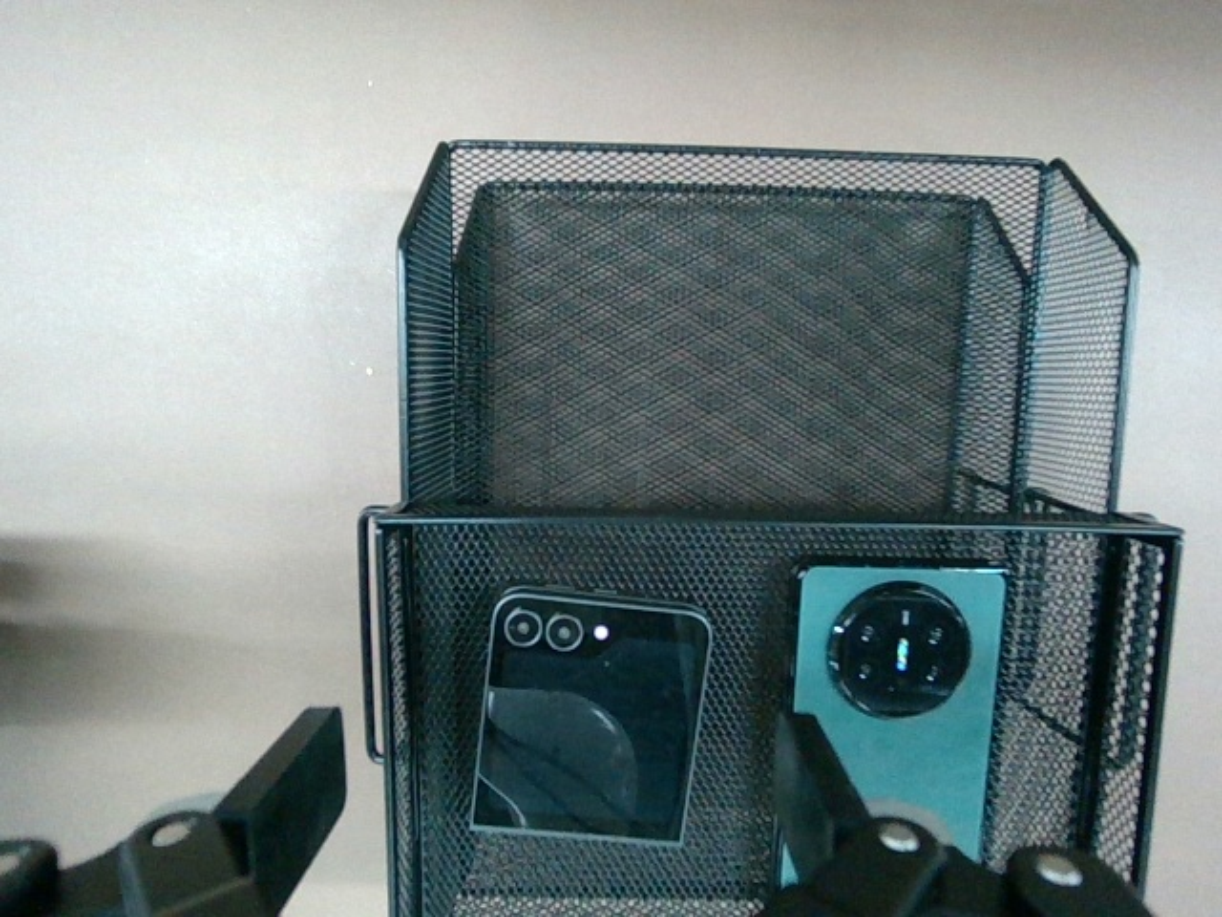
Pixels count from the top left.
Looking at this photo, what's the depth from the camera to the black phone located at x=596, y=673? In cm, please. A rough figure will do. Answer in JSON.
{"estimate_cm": 24}
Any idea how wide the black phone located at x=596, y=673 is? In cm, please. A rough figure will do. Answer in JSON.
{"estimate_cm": 7}
